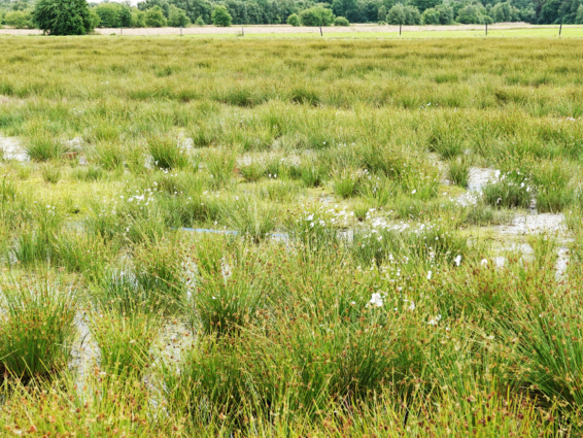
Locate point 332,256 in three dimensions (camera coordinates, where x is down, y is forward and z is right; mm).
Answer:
(239, 3322, 261)

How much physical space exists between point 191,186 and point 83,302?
2283mm

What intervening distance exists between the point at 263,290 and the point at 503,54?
18.3 m

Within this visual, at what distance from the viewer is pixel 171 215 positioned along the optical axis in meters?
4.54

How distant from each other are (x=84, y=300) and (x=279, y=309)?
1238 mm

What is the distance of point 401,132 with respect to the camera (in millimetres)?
6817

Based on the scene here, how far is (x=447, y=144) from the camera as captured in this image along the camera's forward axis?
22.2 feet

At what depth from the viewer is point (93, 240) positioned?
11.9 feet

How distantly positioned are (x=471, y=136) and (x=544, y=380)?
5427mm

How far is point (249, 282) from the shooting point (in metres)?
2.94

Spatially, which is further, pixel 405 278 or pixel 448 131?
pixel 448 131

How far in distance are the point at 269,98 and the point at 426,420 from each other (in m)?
9.43

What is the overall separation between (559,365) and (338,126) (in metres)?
5.78

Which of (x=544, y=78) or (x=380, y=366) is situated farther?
(x=544, y=78)

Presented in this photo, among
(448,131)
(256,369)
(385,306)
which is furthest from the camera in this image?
(448,131)

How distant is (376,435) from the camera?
1.56 metres

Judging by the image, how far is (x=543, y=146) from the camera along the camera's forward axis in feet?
20.6

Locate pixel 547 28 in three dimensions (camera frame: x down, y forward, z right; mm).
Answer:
(-27796, 76111, 37352)

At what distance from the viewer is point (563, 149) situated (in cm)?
629

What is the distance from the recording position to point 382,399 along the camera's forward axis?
205cm

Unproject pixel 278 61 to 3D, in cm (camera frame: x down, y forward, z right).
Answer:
(-507, 1674, -42)

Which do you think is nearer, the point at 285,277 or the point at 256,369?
the point at 256,369

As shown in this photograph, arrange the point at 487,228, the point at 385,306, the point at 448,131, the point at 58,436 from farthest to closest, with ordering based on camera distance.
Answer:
the point at 448,131 → the point at 487,228 → the point at 385,306 → the point at 58,436
